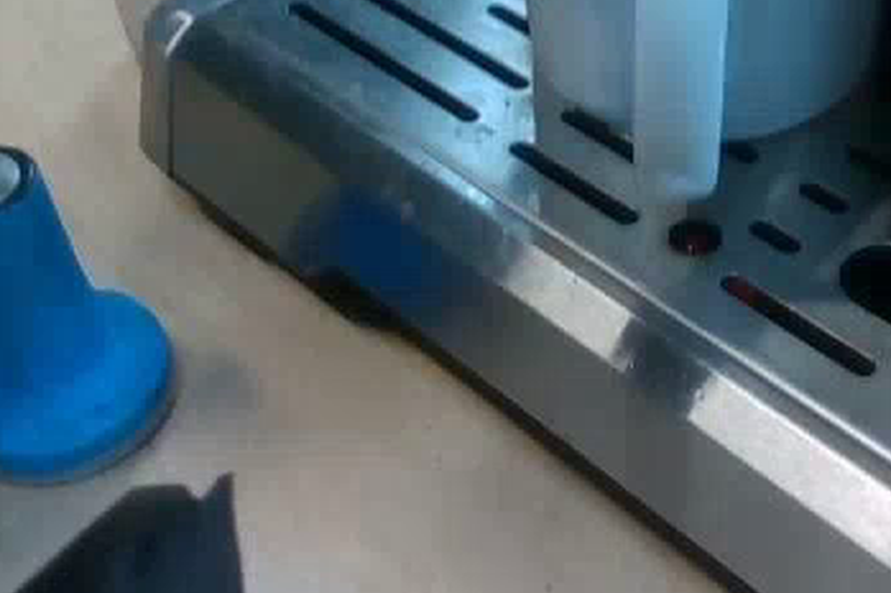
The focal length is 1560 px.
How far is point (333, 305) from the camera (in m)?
0.383
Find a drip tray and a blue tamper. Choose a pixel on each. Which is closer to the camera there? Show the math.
Drip tray: at (795, 361), depth ≈ 29.2 cm
Blue tamper: at (57, 389), depth ≈ 34.3 cm
Depths: 29.2 < 34.3
Answer: drip tray
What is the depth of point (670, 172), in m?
0.288
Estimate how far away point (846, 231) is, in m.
0.315
